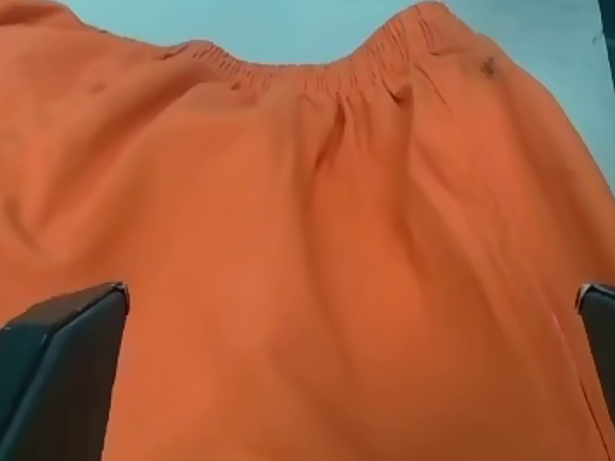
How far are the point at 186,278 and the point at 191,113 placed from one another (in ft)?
0.214

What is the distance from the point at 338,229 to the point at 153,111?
0.083 m

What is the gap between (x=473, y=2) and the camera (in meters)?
0.382

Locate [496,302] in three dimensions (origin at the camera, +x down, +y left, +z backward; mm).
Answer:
(22, -56, -205)

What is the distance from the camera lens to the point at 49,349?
75 millimetres

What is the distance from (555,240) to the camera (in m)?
0.206

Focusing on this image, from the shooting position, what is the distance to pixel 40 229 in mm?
210

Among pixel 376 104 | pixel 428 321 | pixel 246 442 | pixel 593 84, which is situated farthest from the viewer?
pixel 593 84

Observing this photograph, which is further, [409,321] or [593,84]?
[593,84]

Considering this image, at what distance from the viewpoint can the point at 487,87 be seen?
0.819 ft

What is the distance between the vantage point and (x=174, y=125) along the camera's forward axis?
235mm

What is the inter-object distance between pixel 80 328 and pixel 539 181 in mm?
173

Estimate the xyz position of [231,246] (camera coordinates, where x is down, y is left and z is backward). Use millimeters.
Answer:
(5, 23, -207)

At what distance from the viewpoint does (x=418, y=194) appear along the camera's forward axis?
23.7 centimetres

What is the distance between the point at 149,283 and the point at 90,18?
0.674 feet

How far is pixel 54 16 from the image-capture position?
0.299m

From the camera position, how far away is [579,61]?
1.140 ft

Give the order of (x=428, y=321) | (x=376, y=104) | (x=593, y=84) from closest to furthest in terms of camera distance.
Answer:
1. (x=428, y=321)
2. (x=376, y=104)
3. (x=593, y=84)

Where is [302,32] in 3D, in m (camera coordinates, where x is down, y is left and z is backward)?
(-0.101, 0.003, -0.353)

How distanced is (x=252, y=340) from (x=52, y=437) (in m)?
0.120

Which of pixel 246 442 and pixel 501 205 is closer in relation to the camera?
pixel 246 442

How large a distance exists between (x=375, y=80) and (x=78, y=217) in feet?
0.437

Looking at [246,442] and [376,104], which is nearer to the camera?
[246,442]
